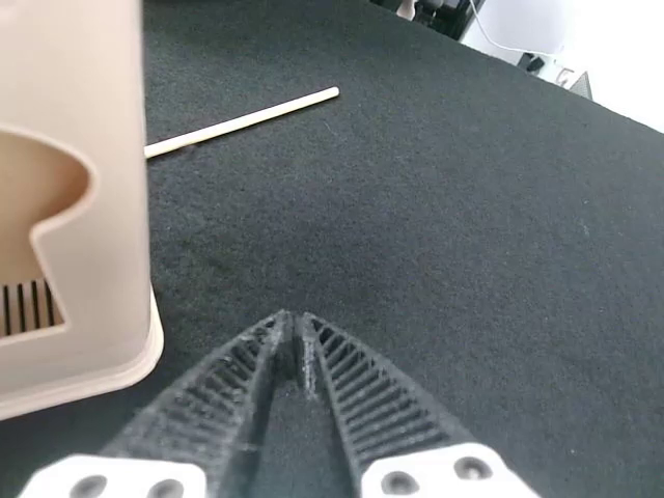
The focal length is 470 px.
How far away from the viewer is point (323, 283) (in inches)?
8.65

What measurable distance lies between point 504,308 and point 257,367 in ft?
0.556

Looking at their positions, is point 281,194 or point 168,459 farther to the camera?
point 281,194

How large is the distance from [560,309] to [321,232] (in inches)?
5.16

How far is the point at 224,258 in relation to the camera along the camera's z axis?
21.5 cm

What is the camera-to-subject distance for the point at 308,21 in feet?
1.151

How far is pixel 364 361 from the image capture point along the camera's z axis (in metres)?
0.106

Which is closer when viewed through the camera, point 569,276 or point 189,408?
point 189,408

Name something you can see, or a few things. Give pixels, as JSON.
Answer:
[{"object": "basket wall", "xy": [73, 208]}]

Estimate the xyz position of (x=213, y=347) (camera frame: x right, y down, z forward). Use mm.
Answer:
(-46, 42, 190)

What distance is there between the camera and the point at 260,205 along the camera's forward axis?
237 millimetres

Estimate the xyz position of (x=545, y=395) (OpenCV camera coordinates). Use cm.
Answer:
(9.9, 7.0, 21.5)

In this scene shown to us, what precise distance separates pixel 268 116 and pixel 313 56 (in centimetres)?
7.7

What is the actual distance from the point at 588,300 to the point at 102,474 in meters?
0.253

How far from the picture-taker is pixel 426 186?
0.905 feet

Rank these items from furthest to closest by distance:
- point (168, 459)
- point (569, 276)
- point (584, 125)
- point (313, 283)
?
point (584, 125), point (569, 276), point (313, 283), point (168, 459)

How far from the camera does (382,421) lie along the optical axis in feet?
0.295

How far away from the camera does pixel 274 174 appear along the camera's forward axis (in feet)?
0.824
